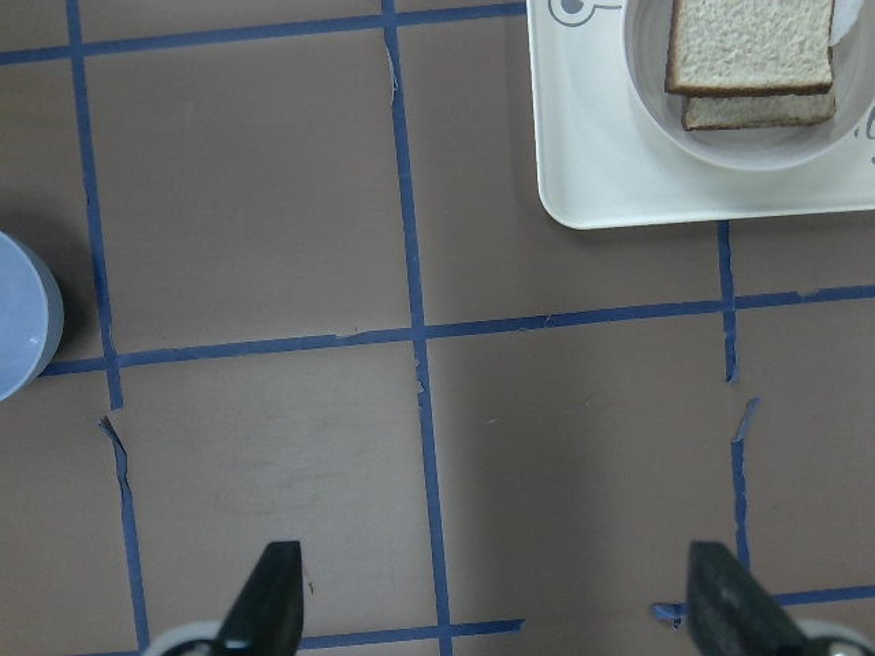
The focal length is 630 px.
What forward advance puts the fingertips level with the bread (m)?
approximately 0.309 m

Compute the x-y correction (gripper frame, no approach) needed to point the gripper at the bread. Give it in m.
right: 0.200 m / up: 0.223 m

